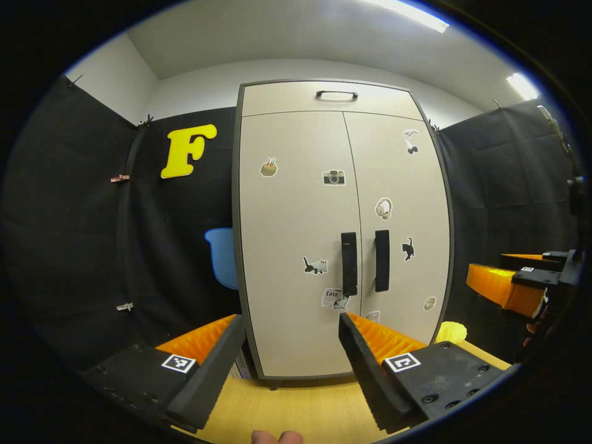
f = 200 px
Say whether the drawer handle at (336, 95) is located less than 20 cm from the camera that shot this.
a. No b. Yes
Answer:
a. No
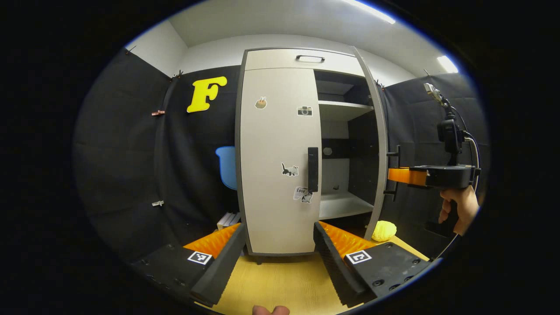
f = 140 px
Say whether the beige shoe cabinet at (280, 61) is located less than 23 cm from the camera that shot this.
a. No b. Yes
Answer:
a. No
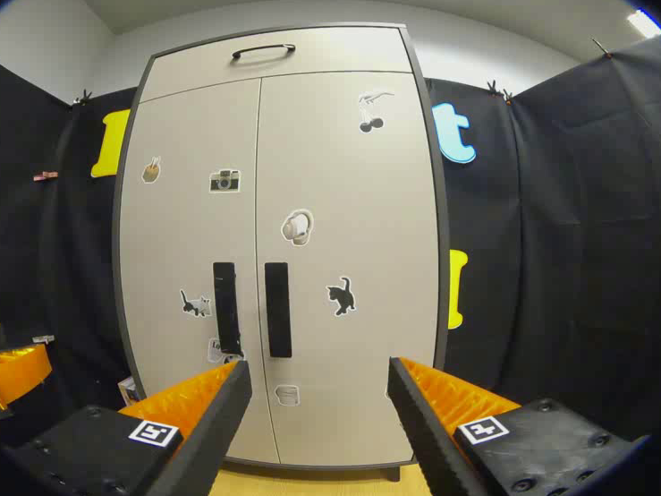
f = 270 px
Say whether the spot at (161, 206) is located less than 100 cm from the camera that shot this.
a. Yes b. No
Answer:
a. Yes
